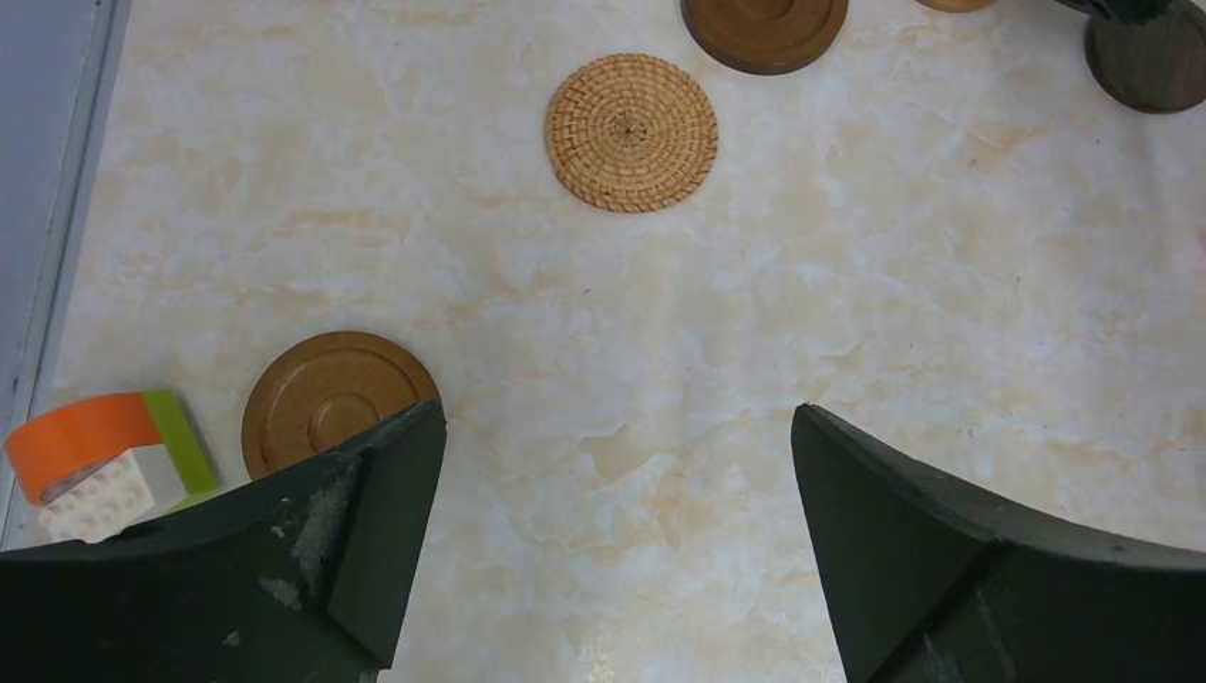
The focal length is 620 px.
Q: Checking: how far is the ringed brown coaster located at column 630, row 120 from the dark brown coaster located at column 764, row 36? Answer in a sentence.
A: The vector from the ringed brown coaster located at column 630, row 120 to the dark brown coaster located at column 764, row 36 has a length of 105 mm.
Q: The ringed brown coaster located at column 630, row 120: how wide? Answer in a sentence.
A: The width of the ringed brown coaster located at column 630, row 120 is 107 mm.
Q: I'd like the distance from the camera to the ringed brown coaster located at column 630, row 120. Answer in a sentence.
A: Relative to the camera, the ringed brown coaster located at column 630, row 120 sits at a depth of 384 mm.
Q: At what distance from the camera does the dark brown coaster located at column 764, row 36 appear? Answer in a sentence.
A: The camera sees the dark brown coaster located at column 764, row 36 at a depth of 394 mm.
